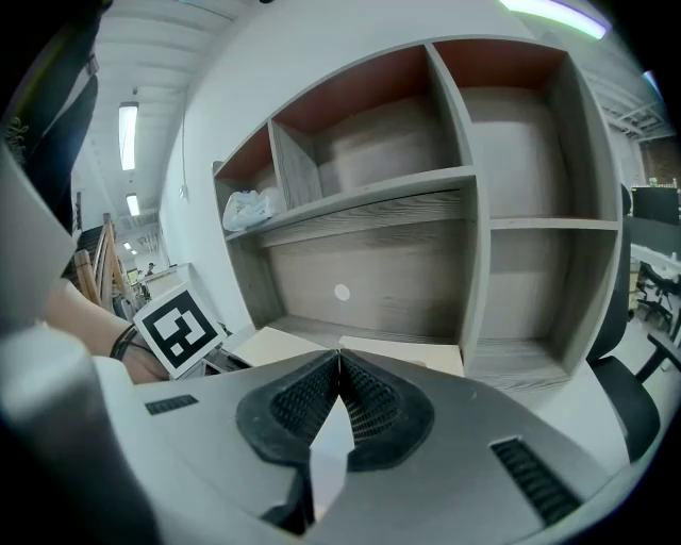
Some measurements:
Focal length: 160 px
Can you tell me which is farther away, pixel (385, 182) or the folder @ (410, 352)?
The folder @ (410, 352)
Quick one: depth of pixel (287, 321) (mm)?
553mm
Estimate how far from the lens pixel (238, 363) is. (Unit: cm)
18cm
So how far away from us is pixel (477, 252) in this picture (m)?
0.17m
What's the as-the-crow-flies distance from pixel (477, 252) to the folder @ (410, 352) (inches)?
8in
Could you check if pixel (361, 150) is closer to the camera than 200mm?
No
